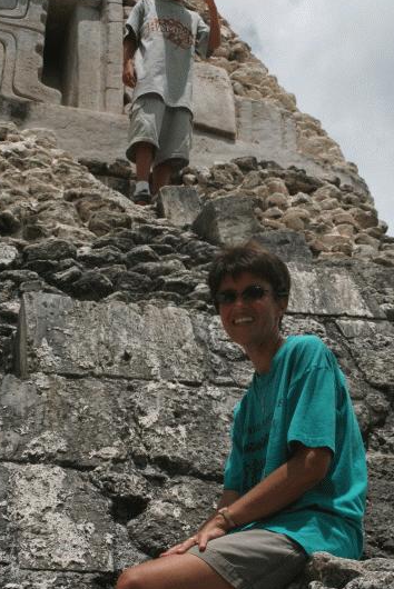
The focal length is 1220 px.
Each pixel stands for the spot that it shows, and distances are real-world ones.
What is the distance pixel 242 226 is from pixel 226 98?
11.4 feet

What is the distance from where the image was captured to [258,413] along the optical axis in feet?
10.3

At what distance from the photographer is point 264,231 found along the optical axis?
6.06m

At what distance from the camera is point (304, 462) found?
2.85m

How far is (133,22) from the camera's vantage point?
765cm

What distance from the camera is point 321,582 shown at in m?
2.61

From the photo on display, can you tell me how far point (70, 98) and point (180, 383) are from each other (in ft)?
17.2

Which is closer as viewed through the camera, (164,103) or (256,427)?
(256,427)

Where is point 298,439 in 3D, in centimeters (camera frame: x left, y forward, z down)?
(-24, 287, 34)

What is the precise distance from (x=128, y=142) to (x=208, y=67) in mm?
1720

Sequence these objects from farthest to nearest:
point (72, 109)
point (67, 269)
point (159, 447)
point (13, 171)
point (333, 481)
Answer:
1. point (72, 109)
2. point (13, 171)
3. point (67, 269)
4. point (159, 447)
5. point (333, 481)

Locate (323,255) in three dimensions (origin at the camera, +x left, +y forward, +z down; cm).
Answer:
(-71, 685, -22)

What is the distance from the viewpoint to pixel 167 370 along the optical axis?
4.29 metres

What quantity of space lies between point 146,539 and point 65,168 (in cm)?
379

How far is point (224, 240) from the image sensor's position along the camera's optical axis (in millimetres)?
5846

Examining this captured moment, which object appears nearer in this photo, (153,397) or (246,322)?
(246,322)

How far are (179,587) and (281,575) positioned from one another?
24cm

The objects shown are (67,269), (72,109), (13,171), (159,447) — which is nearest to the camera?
(159,447)

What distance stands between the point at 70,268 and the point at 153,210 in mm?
1656

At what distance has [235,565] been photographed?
2.71 meters

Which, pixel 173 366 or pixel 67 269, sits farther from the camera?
pixel 67 269

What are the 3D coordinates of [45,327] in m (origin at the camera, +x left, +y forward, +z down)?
(0.54, 4.29, 0.12)

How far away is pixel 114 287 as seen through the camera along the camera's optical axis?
5080mm
